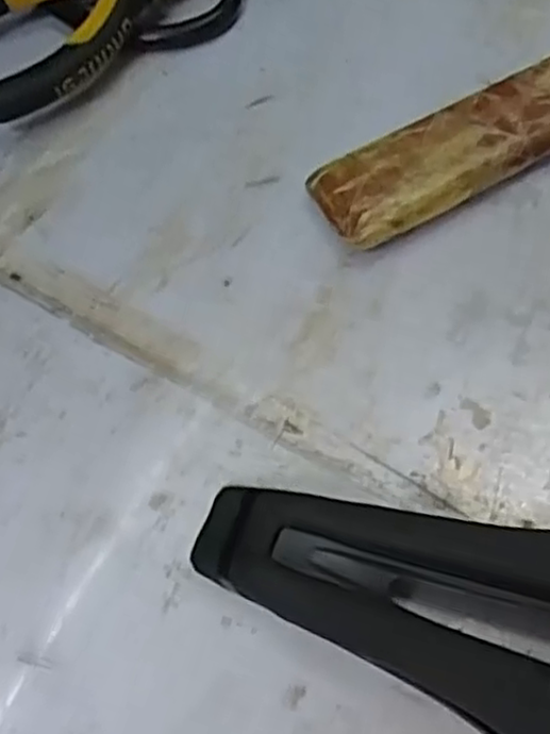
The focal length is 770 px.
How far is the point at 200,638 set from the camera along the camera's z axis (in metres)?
0.234

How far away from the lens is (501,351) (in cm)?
26.3

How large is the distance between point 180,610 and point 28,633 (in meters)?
0.045

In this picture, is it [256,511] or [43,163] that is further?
[43,163]

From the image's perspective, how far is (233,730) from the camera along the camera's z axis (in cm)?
22.2

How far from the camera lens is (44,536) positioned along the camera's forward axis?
250mm

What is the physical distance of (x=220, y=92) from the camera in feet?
1.077

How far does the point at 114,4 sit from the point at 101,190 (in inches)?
3.21

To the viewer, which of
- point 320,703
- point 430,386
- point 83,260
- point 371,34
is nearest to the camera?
point 320,703

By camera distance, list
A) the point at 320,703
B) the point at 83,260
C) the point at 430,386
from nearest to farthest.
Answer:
the point at 320,703
the point at 430,386
the point at 83,260

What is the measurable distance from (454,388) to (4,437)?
153 mm

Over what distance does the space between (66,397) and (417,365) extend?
0.121m

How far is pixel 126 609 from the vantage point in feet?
0.784

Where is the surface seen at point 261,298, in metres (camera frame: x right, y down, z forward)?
(-0.005, -0.025, 0.279)

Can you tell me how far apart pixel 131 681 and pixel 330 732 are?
59 mm

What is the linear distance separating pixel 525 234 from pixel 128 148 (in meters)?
0.162

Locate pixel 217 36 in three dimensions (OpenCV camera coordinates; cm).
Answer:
(-2.5, -14.9, 34.4)

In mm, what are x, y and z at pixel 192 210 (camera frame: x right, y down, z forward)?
(-32, -61, 299)

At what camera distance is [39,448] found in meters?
0.263

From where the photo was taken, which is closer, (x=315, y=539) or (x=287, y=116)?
(x=315, y=539)

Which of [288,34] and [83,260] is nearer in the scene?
[83,260]

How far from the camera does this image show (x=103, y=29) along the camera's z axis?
0.316 metres

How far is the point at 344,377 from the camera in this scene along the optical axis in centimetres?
26.4
